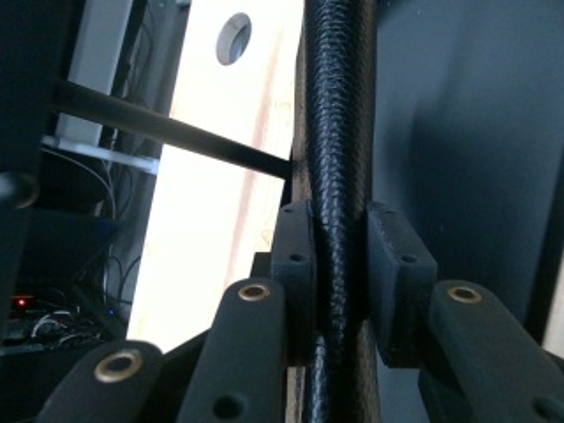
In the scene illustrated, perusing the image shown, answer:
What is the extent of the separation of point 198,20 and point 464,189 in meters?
0.324

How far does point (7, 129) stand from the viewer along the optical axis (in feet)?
0.418

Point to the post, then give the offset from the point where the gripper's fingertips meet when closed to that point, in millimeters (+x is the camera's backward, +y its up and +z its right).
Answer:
(171,133), offset (-61, 43, -64)

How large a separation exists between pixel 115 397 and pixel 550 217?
19.5cm

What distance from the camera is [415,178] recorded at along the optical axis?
0.731 feet

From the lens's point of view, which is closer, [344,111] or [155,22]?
[344,111]

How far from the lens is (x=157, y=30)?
172.1 cm

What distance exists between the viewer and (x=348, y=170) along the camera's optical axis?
9.8cm

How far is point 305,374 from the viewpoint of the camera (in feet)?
0.290

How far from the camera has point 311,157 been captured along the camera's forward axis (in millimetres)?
103

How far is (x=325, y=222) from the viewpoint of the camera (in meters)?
0.097

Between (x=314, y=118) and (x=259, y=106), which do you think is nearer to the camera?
(x=314, y=118)

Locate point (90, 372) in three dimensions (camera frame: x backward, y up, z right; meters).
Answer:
(-0.056, -0.023, -0.028)

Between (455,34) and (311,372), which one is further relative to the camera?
(455,34)

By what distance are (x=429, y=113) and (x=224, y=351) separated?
20.5cm

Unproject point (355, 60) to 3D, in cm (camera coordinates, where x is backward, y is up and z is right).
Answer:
(-10.0, 4.0, 1.9)

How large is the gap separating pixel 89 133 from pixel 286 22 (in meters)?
1.280

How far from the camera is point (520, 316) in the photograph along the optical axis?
17.8 centimetres
